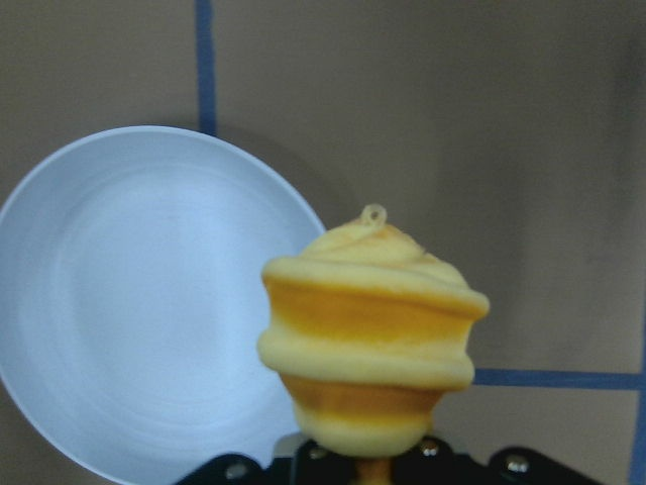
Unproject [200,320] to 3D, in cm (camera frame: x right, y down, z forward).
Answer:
(-7.5, 4.7, 27.2)

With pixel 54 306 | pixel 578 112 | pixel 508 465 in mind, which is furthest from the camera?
pixel 54 306

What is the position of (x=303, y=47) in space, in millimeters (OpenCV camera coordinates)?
(-14, -101, 247)

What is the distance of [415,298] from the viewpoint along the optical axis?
0.347ft

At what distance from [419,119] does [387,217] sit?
5.5 cm

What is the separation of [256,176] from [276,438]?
149 millimetres

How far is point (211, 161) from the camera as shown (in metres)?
0.243

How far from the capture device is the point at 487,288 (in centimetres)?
25.7

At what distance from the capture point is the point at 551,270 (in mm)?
254

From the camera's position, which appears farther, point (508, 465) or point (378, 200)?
point (378, 200)

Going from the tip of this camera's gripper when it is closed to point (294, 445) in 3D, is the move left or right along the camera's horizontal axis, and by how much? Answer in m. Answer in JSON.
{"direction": "left", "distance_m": 0.020}

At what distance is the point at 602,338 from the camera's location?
0.843ft

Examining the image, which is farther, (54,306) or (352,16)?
(54,306)

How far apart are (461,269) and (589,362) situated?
8.9 cm

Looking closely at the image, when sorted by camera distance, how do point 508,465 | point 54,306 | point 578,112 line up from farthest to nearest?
point 54,306 → point 578,112 → point 508,465

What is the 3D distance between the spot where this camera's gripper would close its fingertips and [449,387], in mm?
57

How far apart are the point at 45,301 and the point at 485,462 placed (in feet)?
0.893

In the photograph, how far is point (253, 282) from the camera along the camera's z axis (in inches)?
10.44

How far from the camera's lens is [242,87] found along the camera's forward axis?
25.2 cm

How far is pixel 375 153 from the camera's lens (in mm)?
252

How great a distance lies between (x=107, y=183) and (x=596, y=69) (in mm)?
265

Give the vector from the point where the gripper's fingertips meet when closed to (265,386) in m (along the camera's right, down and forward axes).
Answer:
(-0.048, 0.026, 0.112)

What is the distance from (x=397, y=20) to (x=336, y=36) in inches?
1.27

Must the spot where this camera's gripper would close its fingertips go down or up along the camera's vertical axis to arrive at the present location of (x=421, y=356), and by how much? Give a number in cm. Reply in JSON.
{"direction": "up", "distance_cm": 3.3}

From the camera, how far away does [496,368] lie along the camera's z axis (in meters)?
0.264

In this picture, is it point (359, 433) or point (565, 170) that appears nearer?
point (359, 433)

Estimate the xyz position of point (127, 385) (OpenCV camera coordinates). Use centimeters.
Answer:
(-12.2, 8.8, 28.1)
